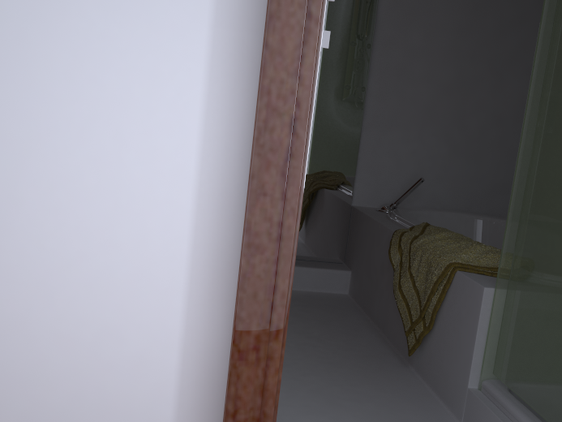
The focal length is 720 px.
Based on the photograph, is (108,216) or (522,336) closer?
(108,216)

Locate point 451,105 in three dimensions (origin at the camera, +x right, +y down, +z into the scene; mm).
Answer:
(922, -567, 3908)

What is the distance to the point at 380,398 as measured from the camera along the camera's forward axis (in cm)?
239

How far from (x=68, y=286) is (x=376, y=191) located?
9.59 ft

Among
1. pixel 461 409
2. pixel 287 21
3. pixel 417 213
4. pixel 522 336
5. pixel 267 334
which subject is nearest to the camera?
pixel 287 21

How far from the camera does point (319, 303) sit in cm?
355

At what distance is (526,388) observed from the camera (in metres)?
1.99

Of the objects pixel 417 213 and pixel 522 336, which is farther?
pixel 417 213

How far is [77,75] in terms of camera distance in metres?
1.09

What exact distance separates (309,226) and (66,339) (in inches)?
109

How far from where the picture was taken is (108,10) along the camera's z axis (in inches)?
42.8

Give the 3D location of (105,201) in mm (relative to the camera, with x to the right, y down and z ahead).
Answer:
(-274, -14, 1128)

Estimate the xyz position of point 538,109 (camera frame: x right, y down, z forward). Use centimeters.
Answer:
(75, -29, 209)

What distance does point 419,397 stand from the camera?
8.02ft

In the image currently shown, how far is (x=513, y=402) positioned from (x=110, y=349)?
132 cm

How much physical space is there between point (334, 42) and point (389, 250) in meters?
1.31

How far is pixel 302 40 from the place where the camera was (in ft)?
3.54

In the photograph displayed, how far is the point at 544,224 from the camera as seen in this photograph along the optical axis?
199cm

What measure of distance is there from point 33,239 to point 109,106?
24cm

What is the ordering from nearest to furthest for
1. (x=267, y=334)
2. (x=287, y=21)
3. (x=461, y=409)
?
(x=287, y=21)
(x=267, y=334)
(x=461, y=409)

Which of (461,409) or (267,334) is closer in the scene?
(267,334)

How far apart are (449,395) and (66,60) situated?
1757mm

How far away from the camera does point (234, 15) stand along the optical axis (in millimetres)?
1113
